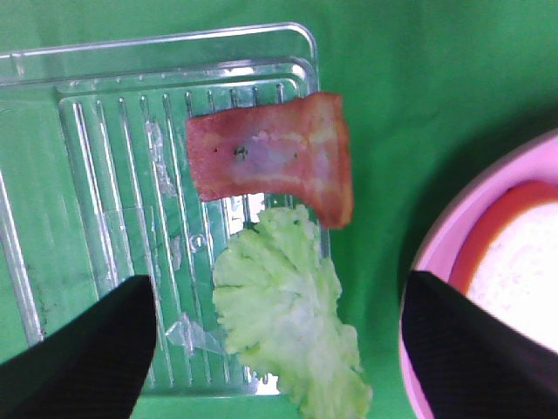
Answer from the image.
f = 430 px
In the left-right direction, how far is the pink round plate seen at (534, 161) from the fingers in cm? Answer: 11.3 right
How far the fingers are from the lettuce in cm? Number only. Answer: 9.4
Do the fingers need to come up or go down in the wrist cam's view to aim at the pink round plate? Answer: up
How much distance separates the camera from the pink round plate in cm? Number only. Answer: 19.0
